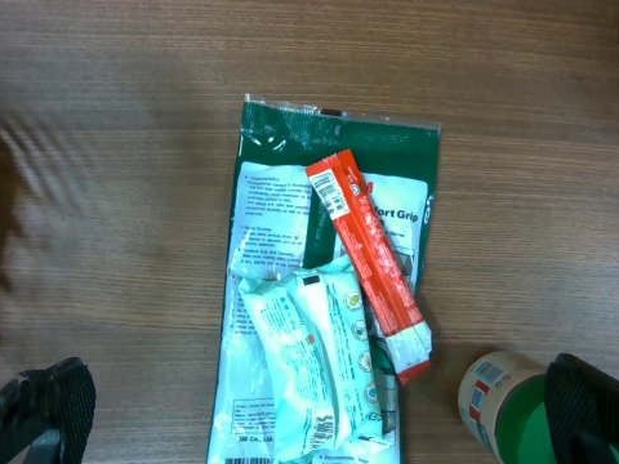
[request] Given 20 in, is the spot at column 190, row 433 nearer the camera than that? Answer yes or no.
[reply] Yes.
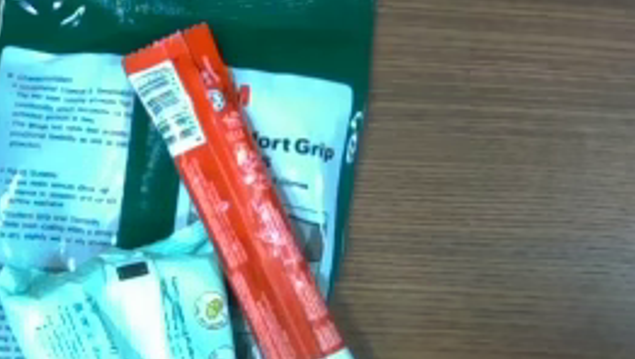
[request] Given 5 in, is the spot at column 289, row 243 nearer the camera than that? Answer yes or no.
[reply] No.
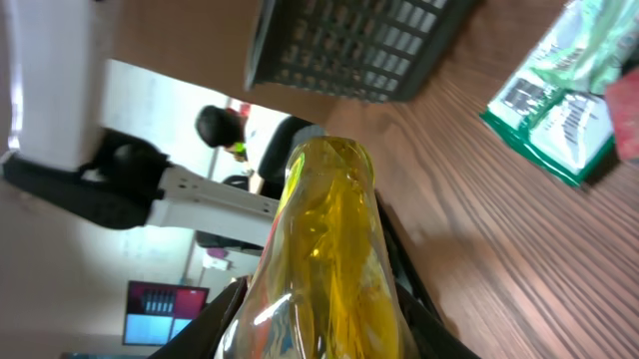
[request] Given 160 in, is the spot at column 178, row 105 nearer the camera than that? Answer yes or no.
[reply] Yes.
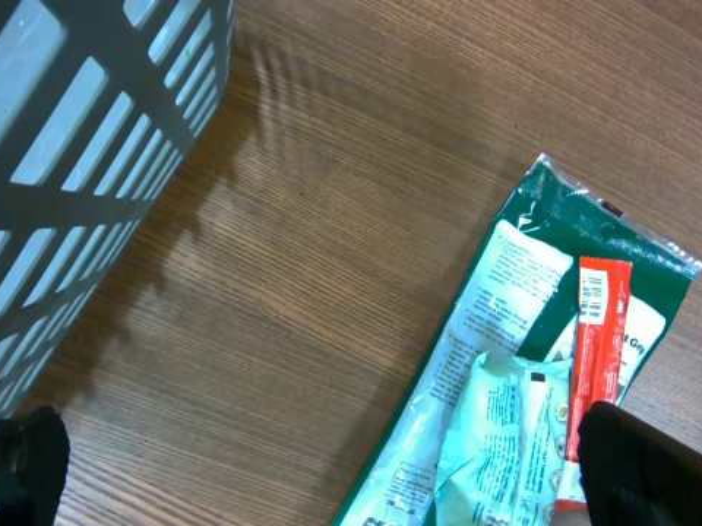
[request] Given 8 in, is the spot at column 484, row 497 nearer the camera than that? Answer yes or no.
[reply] No.
